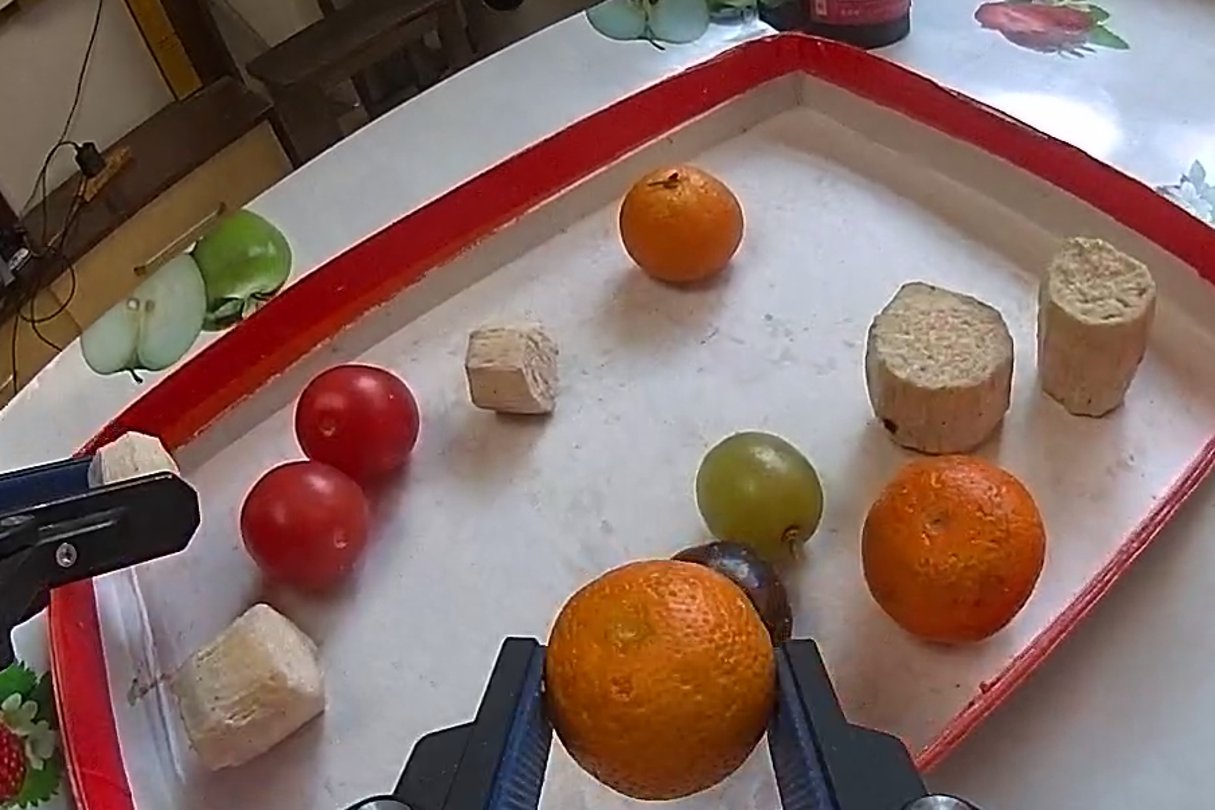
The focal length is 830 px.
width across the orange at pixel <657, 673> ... 3.1 centimeters.
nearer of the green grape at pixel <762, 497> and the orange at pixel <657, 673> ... The orange.
